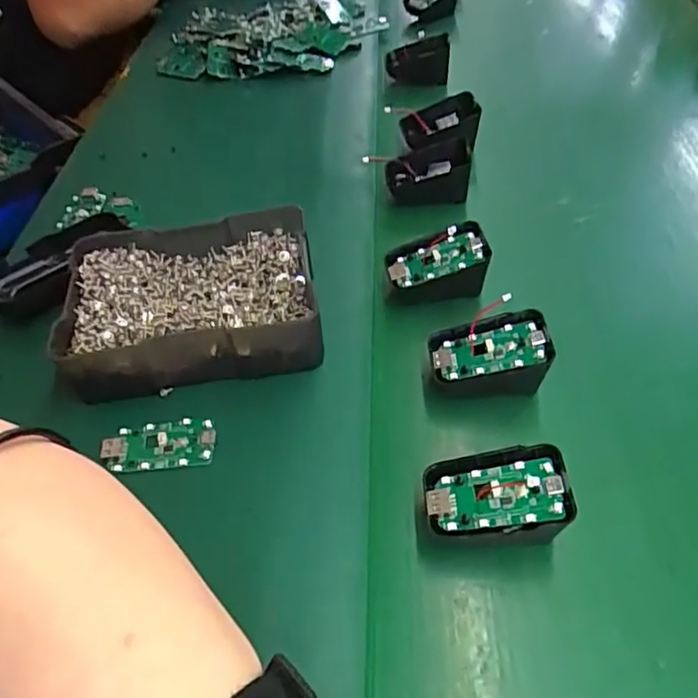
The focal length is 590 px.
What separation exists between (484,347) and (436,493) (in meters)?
0.102

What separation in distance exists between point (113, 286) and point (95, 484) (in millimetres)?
205

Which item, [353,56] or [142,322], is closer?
[142,322]

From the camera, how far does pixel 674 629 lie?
685 mm

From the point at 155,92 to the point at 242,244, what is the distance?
14.03 inches

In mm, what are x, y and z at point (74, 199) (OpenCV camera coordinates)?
(-237, -129, 508)

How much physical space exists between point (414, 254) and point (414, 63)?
0.316m

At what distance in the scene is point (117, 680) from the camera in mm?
166

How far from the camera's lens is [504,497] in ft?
0.962

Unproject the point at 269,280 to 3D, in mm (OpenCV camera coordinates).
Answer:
(-55, -47, 405)

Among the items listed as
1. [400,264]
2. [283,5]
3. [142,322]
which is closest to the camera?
[142,322]

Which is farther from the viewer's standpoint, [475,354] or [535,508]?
[475,354]

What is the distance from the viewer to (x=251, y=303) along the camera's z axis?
399 millimetres

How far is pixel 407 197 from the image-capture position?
0.490 metres

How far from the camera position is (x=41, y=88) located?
912mm

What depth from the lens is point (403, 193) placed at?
19.23 inches

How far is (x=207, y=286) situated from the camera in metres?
0.413

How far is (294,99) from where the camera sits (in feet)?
2.100

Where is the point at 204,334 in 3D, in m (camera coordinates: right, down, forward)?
(-0.084, -0.008, 0.341)

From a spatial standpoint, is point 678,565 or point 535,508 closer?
point 535,508

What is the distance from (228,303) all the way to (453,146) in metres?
0.233

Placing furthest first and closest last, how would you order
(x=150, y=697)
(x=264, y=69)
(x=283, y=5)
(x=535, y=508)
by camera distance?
1. (x=283, y=5)
2. (x=264, y=69)
3. (x=535, y=508)
4. (x=150, y=697)

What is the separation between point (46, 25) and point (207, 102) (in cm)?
22.3
